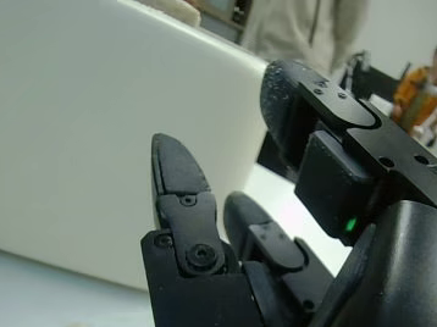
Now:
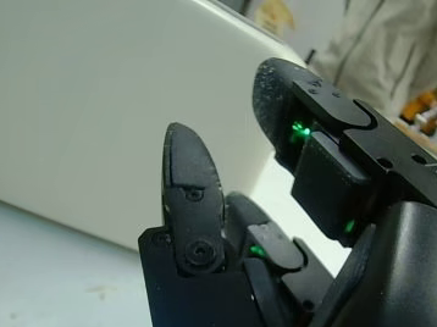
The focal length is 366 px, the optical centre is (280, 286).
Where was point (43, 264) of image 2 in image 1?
[12, 304]
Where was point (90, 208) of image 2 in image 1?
[63, 241]
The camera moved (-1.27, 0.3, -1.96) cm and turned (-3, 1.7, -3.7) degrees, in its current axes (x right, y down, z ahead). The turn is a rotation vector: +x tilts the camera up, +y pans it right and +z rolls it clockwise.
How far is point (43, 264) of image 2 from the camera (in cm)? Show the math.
In image 1: (12, 304)
Lens distortion: small
With the camera's turn undone = (12, 304) rotated by (3, -1.7, 3.7) degrees = (-5, 267)
Disparity in x = -5 − 43 = -48 px
Pixels from centre = -5 − 280 = -285 px
Depth = (focal length × move right − pixels from centre × move ahead) / disparity = (366 × (-1.27) − (-285) × (-1.96)) / (-48) = (-464.82 − 558.6) / (-48) = -1023.42 / (-48) = 21.3 cm
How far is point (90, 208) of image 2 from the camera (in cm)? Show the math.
In image 1: (63, 241)
Lens distortion: small
With the camera's turn undone = (63, 241) rotated by (3, -1.7, 3.7) degrees = (50, 206)
Disparity in x = 50 − 90 = -40 px
Pixels from centre = 50 − 280 = -230 px
Depth = (focal length × move right − pixels from centre × move ahead) / disparity = (366 × (-1.27) − (-230) × (-1.96)) / (-40) = (-464.82 − 450.8) / (-40) = -915.62 / (-40) = 22.9 cm
